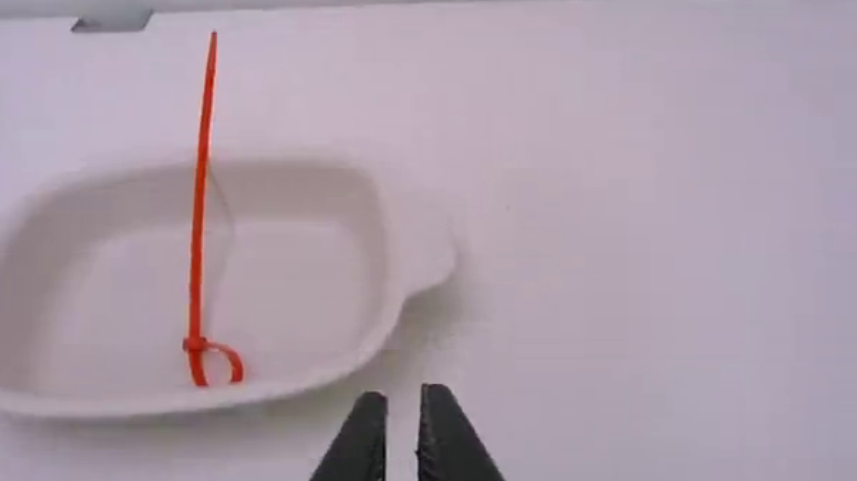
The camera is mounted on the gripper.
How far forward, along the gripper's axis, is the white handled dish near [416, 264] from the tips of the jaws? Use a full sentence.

The white handled dish near [416, 264] lies ahead of the gripper tips, along the gripper axis, by 14.6 centimetres.

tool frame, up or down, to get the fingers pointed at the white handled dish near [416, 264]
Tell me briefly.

It's down.

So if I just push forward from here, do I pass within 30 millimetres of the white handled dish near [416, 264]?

no

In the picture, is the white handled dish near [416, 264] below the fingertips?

No.

